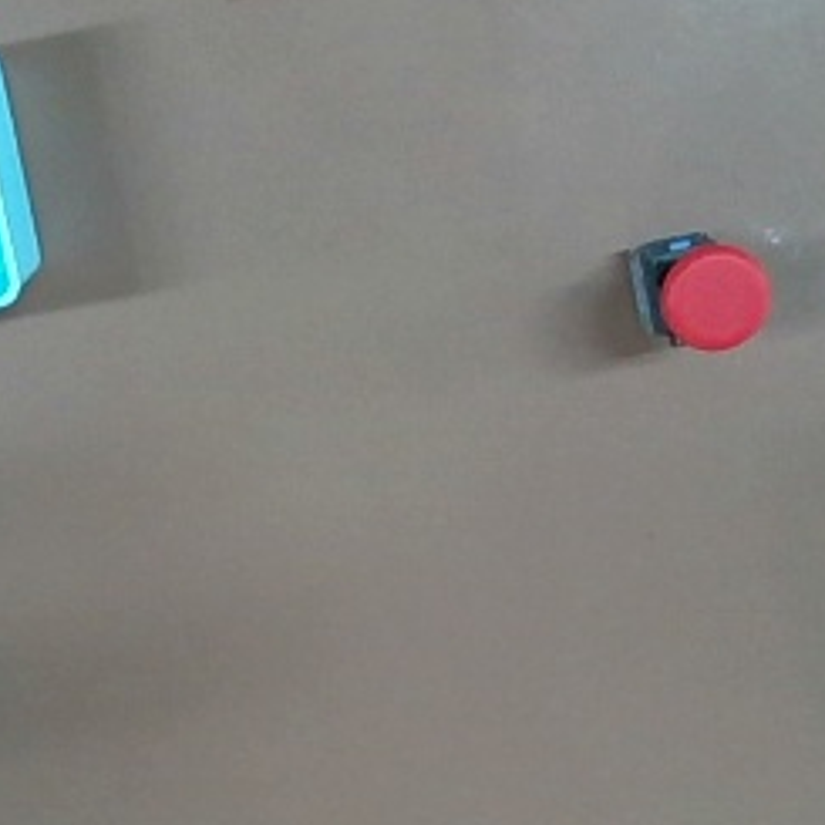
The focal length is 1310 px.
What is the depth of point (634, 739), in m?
0.58
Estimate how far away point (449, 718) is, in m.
0.58
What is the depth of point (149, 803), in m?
0.59
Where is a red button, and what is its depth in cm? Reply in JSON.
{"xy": [715, 291], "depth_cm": 46.9}
